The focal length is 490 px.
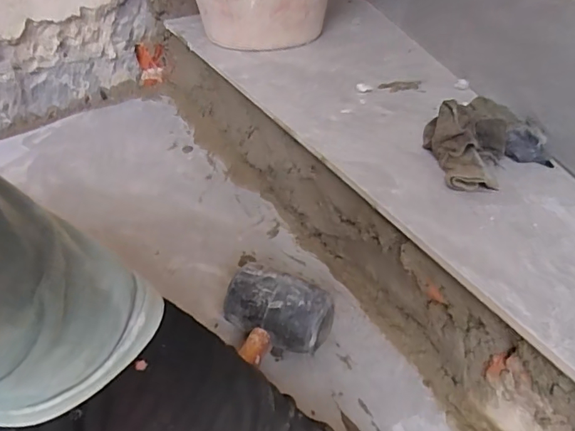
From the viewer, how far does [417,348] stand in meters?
0.495

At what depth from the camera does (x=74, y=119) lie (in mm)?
929

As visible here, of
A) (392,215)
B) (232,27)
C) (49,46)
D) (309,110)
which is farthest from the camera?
(49,46)

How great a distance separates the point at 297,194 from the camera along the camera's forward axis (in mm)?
634

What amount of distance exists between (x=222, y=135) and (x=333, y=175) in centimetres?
35.6

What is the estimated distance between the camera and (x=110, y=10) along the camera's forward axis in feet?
2.942

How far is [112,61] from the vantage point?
96.2 centimetres

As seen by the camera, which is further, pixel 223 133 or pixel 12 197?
pixel 223 133

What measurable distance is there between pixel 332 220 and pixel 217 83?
0.345 metres

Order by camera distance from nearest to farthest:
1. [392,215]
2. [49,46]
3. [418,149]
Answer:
[392,215] < [418,149] < [49,46]

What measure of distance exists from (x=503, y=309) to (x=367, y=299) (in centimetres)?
21.3

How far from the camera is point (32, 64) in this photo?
0.862m

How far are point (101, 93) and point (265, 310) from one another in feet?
2.301

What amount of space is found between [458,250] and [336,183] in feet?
0.555

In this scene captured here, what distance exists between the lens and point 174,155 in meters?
0.824

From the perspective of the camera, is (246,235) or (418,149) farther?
(246,235)

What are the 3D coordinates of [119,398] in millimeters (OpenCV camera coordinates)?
(-92, 100, 271)

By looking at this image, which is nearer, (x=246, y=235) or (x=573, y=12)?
(x=573, y=12)

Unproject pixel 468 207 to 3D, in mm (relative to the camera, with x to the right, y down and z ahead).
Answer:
(164, -7, 448)

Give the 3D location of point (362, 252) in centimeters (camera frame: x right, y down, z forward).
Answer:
(8.2, 4.0, 53.8)

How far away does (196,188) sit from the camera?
75.3 centimetres

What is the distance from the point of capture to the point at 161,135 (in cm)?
88.1

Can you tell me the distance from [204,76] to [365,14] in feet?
1.227
